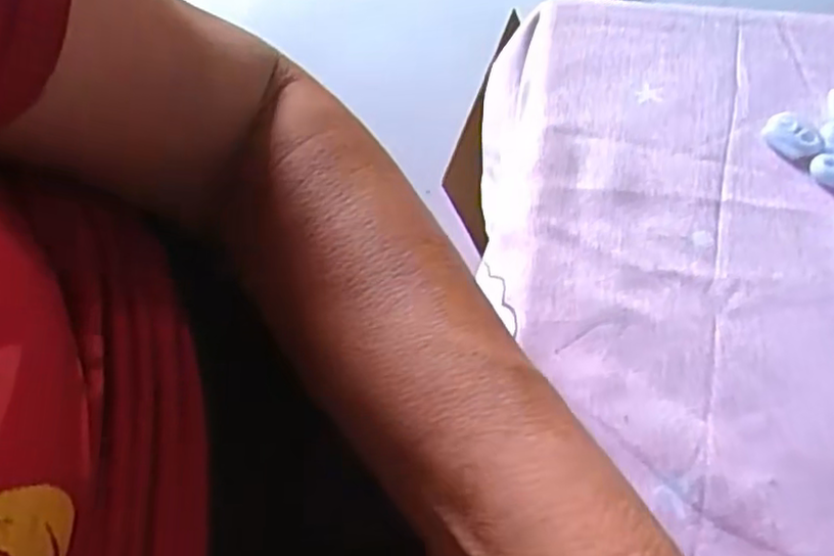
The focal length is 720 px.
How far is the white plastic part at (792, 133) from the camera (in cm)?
29.7
